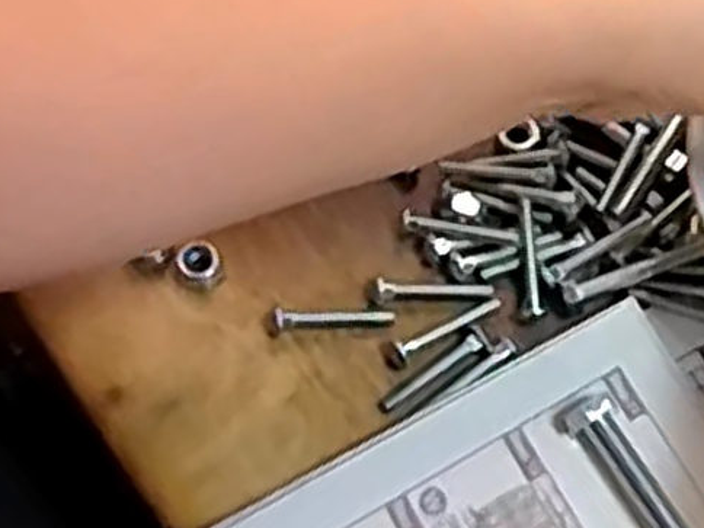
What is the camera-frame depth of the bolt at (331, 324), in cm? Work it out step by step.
Opposite edges: (265, 322), (394, 322)
Real size parallel to the image plane: about 4.5 cm
Size in the image = 394 - 265 = 129 px
Focal length: about 1140 px
Depth = focal length * real size / size in the image = 1140 * 4.5 / 129 = 39.8 cm
